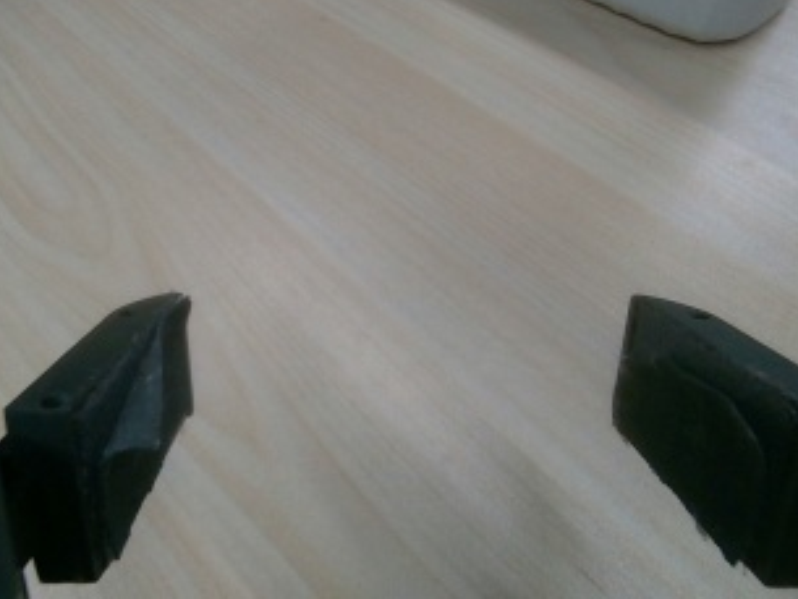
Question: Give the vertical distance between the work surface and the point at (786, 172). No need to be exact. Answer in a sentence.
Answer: Its height is 0.00 metres.

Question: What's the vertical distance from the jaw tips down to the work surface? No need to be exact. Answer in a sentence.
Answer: I'd estimate 0.03 metres.

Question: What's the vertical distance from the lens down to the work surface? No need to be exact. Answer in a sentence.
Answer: It's 0.13 metres up.

